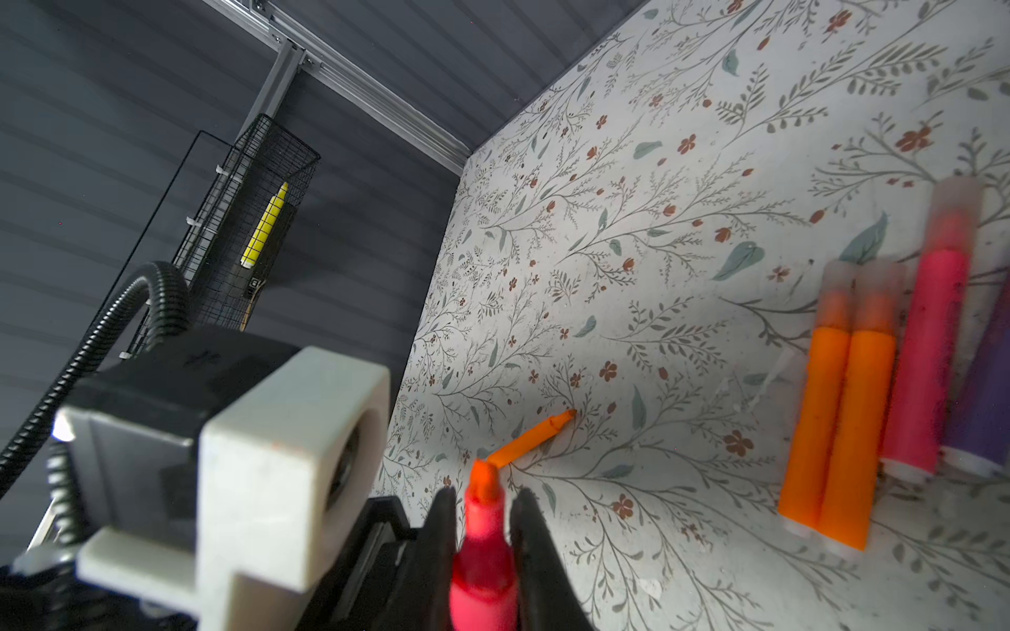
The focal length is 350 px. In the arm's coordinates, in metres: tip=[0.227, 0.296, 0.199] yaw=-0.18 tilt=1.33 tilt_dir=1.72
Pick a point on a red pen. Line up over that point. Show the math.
Red pen: at (485, 586)
Spot straight below the gripper: (482, 510)
Offset right in the image ~ 0.022 m
Offset up in the image ~ -0.017 m
Image right, in the arm's axes = (cos(yaw), sin(yaw)) = (cos(-0.18), sin(-0.18)) = (0.984, -0.179)
Image up, in the arm's axes = (-sin(yaw), cos(yaw)) = (0.179, 0.984)
Move = offset right * image right + offset up * image up = 0.022 * (0.984, -0.179) + (-0.017) * (0.179, 0.984) = (0.019, -0.021) m
Goal = tip + move = (0.227, 0.296) + (0.019, -0.021) = (0.246, 0.275) m
Length of the move = sqrt(0.019**2 + (-0.021)**2) = 0.028 m
Lined up before moving (within 0.02 m)? 0.028 >= 0.02, so no
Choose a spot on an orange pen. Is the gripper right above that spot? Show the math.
Orange pen: at (801, 494)
Spot straight below the gripper: (482, 510)
Offset right in the image ~ 0.029 m
Offset up in the image ~ 0.023 m
Image right, in the arm's axes = (cos(yaw), sin(yaw)) = (cos(-0.18), sin(-0.18)) = (0.984, -0.179)
Image up, in the arm's axes = (-sin(yaw), cos(yaw)) = (0.179, 0.984)
Move = offset right * image right + offset up * image up = 0.029 * (0.984, -0.179) + 0.023 * (0.179, 0.984) = (0.033, 0.017) m
Goal = tip + move = (0.227, 0.296) + (0.033, 0.017) = (0.260, 0.313) m
Length of the move = sqrt(0.033**2 + 0.017**2) = 0.037 m
Lined up (within 0.02 m)? 0.037 >= 0.02, so no
